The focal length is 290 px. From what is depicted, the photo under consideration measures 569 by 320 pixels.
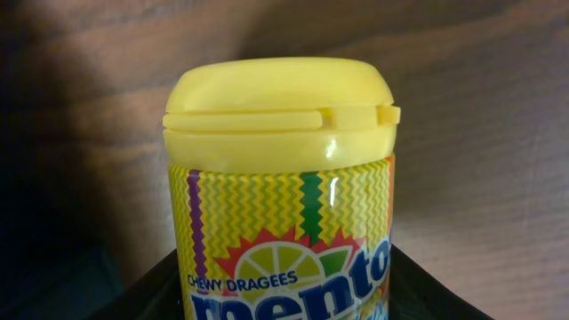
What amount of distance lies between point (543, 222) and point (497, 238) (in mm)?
16

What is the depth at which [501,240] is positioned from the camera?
0.343ft

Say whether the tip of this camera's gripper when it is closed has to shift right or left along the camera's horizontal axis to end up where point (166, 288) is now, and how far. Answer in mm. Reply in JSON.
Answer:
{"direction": "left", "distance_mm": 26}

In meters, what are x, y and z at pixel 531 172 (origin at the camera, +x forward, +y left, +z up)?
(0.098, -0.086, -0.005)

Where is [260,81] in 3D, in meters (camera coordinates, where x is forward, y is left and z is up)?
(0.054, 0.004, 0.014)

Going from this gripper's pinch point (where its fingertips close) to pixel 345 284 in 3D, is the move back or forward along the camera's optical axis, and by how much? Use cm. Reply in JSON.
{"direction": "back", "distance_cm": 4.0}

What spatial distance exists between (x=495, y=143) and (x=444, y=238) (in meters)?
0.038

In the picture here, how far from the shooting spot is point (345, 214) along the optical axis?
0.054 metres

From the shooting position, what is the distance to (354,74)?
58 millimetres

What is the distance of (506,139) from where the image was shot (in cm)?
9.7

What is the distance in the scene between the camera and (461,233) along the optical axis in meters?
0.106

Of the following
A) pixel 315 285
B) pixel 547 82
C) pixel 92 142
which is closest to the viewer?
pixel 315 285

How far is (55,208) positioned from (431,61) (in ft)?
0.530

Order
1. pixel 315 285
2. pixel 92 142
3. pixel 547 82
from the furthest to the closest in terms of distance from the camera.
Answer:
pixel 92 142 > pixel 547 82 > pixel 315 285

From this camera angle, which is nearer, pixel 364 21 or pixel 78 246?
pixel 364 21

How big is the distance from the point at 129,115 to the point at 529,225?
15.4cm

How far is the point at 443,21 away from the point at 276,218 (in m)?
0.085

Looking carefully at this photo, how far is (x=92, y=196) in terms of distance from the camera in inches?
4.81

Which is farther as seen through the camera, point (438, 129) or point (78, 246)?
point (78, 246)

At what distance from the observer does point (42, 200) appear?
4.96 inches

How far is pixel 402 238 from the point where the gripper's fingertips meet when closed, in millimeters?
48

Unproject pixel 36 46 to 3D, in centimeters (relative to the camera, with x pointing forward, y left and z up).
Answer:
(11.1, 9.5, 4.3)

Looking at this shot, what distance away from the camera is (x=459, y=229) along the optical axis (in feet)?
0.347

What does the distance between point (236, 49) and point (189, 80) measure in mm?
46

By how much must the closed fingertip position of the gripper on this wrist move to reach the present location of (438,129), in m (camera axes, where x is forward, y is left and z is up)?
(0.004, -0.054, 0.045)

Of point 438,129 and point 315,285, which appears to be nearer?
point 315,285

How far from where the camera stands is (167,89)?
10.8 cm
